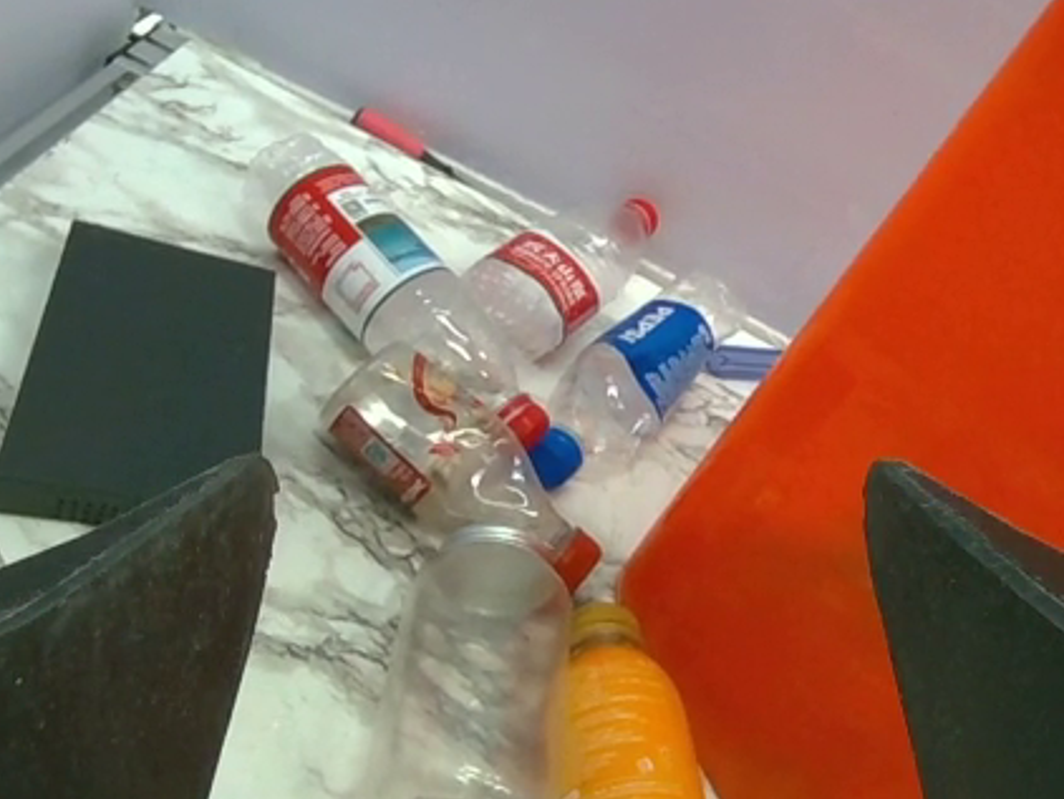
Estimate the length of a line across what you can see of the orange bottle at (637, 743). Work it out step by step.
Actual size ~ 5.7 cm
Edge pixels: (553, 743), (692, 743)
Size in pixels = 692 - 553 = 139 px
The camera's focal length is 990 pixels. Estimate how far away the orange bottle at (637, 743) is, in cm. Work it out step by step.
Depth = focal length * actual size / size in pixels = 990 * 5.7 / 139 = 40.6 cm
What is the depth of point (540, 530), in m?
0.476
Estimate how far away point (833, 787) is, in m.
0.411
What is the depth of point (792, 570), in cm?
42.2
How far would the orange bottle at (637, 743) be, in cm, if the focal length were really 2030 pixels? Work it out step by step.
Depth = focal length * actual size / size in pixels = 2030 * 5.7 / 139 = 83.2 cm
